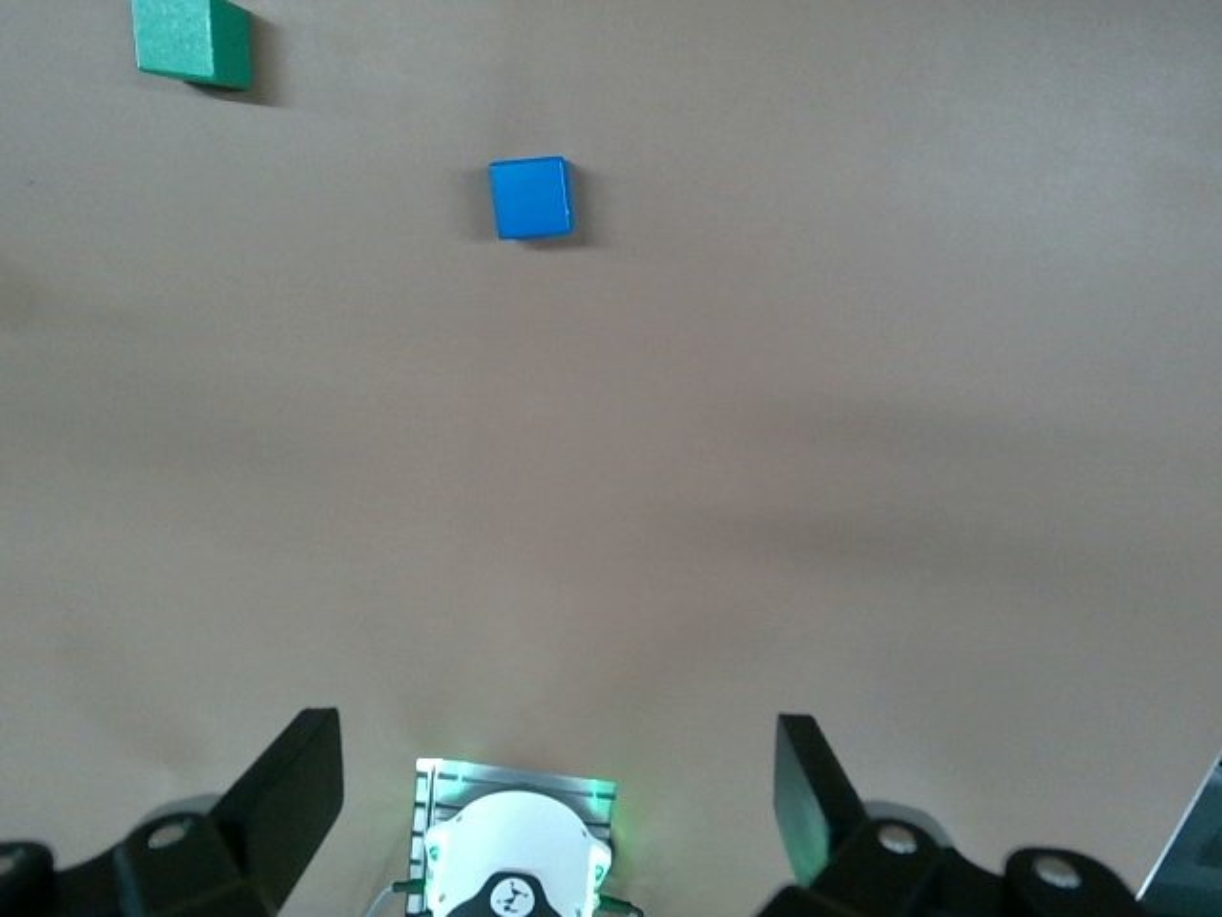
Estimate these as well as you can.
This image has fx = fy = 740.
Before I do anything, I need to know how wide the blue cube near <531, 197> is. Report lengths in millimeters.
approx. 50 mm
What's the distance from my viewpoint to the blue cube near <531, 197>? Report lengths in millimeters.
approx. 485 mm
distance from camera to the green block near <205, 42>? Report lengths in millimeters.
approx. 457 mm
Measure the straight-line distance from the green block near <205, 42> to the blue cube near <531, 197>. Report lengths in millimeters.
approx. 221 mm
